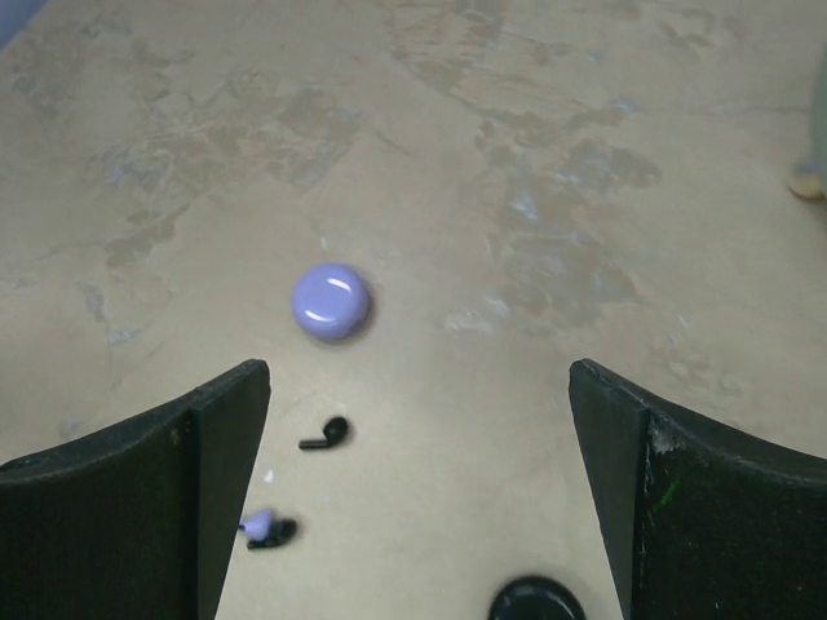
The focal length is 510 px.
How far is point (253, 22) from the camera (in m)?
0.442
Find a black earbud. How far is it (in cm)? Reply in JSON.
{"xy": [337, 426], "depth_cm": 29.9}
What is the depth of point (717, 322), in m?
0.291
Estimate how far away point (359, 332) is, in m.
0.327
